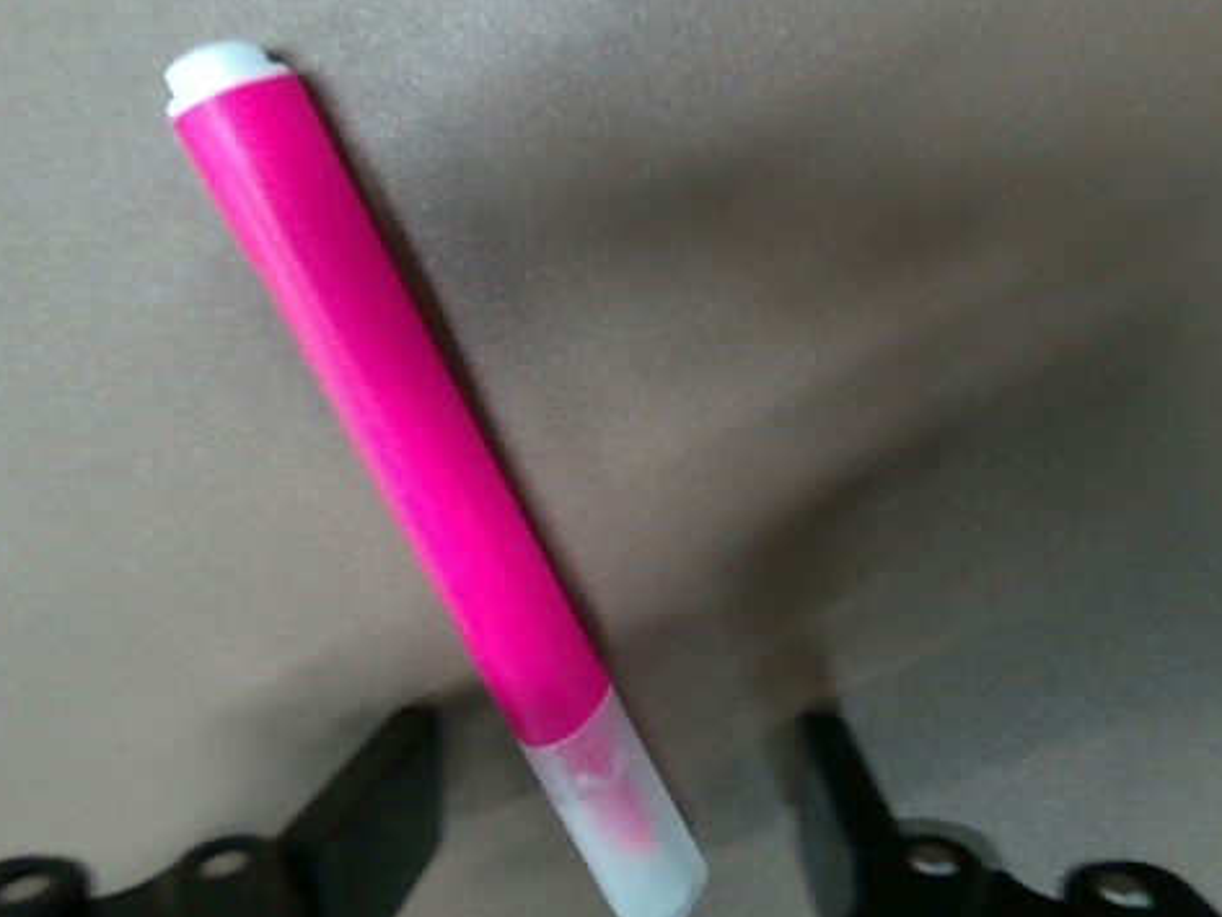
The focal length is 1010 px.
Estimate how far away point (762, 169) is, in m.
0.124
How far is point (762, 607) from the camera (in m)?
0.141
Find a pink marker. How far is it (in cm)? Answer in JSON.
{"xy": [247, 125], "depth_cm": 11.2}
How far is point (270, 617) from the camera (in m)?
0.142
